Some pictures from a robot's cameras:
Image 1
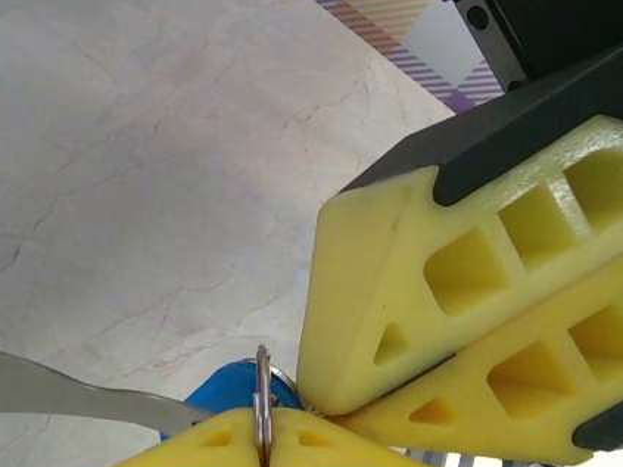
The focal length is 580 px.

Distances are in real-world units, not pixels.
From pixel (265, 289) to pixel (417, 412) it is twenty-seven centimetres.
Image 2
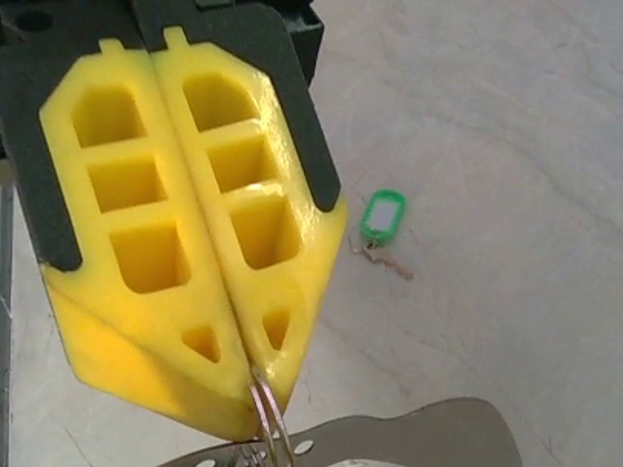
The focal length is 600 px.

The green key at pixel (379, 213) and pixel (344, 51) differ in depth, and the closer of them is the green key at pixel (379, 213).
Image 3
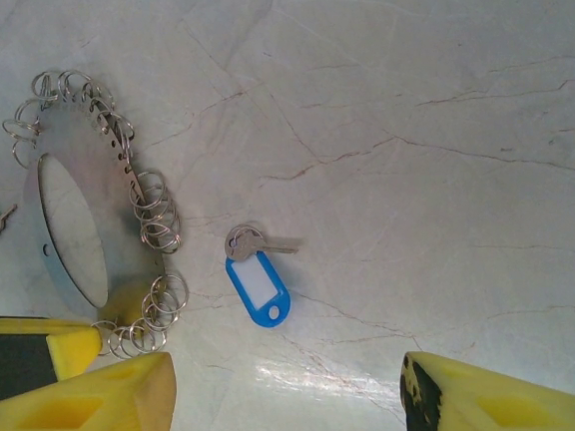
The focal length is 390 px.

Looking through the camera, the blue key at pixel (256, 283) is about nineteen centimetres away.
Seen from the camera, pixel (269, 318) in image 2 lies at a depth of nine centimetres.
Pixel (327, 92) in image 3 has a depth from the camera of eighteen centimetres.
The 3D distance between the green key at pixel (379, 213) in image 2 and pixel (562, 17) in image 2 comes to thirty centimetres.
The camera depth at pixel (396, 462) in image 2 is twenty-seven centimetres.
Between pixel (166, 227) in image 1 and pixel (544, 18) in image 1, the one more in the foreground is pixel (544, 18) in image 1.
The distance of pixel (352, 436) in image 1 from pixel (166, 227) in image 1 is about twenty-eight centimetres.
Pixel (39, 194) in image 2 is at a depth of nine centimetres.
